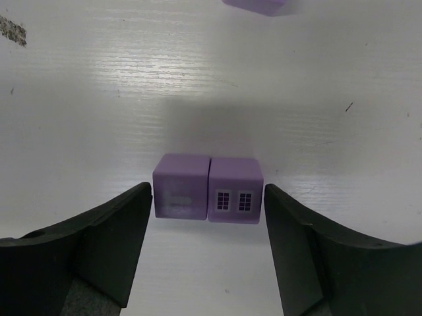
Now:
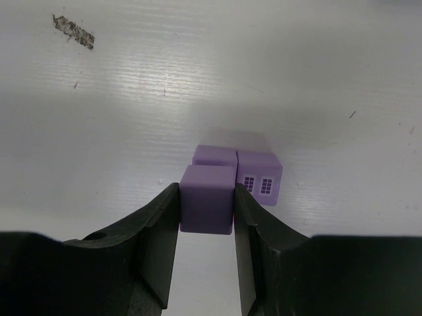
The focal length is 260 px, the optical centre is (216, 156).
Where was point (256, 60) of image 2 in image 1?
[225, 46]
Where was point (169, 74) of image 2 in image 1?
[122, 71]
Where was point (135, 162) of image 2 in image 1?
[94, 177]
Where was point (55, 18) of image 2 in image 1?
out of view
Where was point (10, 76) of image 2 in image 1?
out of view
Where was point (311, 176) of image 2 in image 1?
[303, 183]
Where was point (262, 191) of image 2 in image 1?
[241, 208]
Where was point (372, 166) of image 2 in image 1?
[376, 167]
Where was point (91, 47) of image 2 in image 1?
[23, 43]
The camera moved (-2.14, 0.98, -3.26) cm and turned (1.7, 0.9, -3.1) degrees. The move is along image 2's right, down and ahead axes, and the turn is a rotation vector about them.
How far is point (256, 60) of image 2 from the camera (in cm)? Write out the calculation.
Same point in image 1: (225, 46)
Lens distortion: small
With the camera's turn undone = (225, 46) rotated by (-1.7, -0.9, 3.1) degrees = (226, 56)
Parallax in x = 226 - 256 = -30 px
Pixels from centre = 226 - 216 = 10 px
Depth = (focal length * move right - pixels from centre * move ahead) / parallax = (260 * (-2.14) - 10 * (-3.26)) / (-30) = (-556.4 - (-32.6)) / (-30) = -523.8 / (-30) = 17.5 cm
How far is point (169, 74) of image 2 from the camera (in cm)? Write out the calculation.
Same point in image 1: (122, 71)
Lens distortion: small
With the camera's turn undone = (122, 71) rotated by (-1.7, -0.9, 3.1) degrees = (123, 74)
Parallax in x = 123 - 169 = -46 px
Pixels from centre = 123 - 216 = -93 px
Depth = (focal length * move right - pixels from centre * move ahead) / parallax = (260 * (-2.14) - (-93) * (-3.26)) / (-46) = (-556.4 - 303.18) / (-46) = -859.58 / (-46) = 18.7 cm
